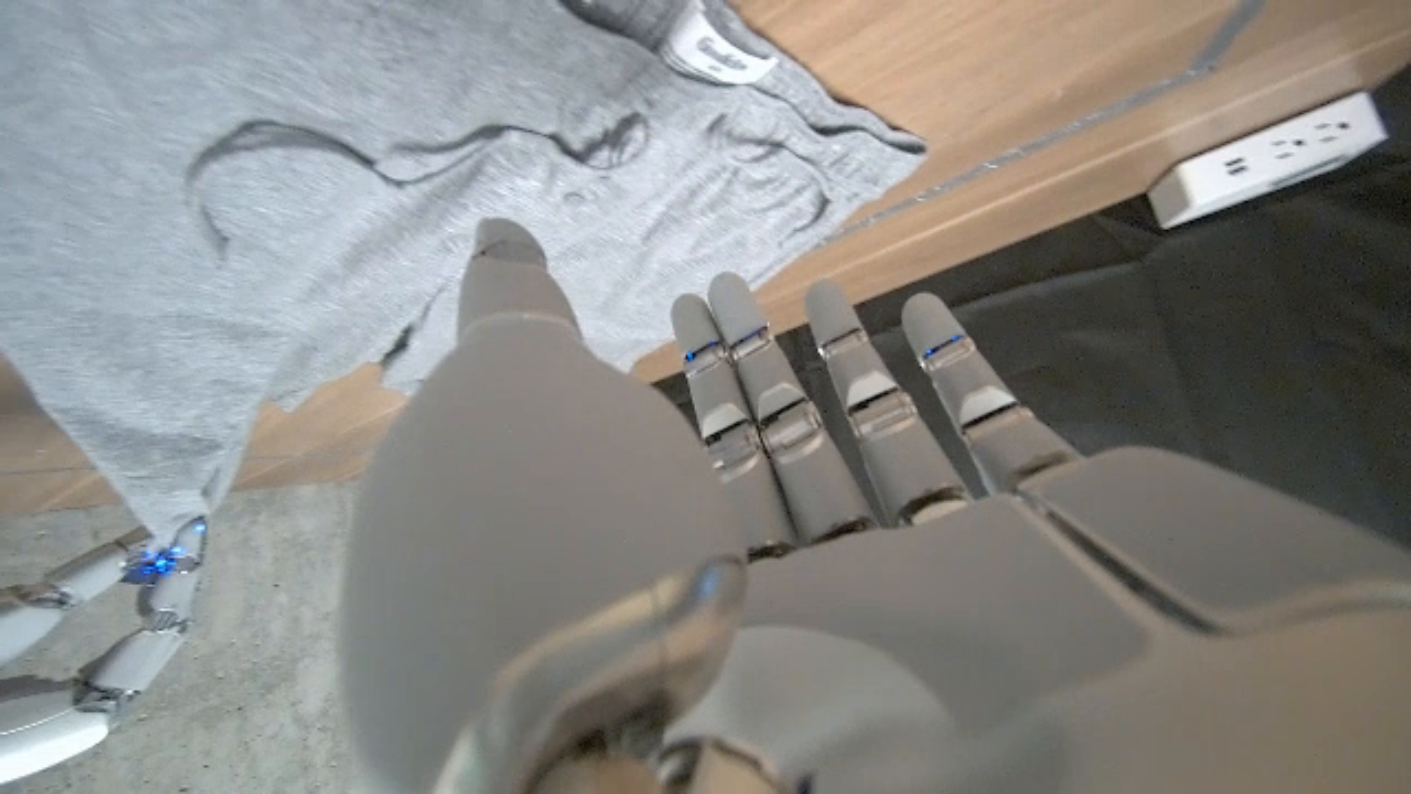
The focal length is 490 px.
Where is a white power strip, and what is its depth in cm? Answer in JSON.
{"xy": [1218, 177], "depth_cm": 49.3}
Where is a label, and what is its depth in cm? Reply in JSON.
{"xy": [697, 51], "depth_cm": 21.8}
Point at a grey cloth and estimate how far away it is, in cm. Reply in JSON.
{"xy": [267, 153], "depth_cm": 20.9}
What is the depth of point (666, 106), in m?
0.244
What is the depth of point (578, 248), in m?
0.340
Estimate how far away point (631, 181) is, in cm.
28.9
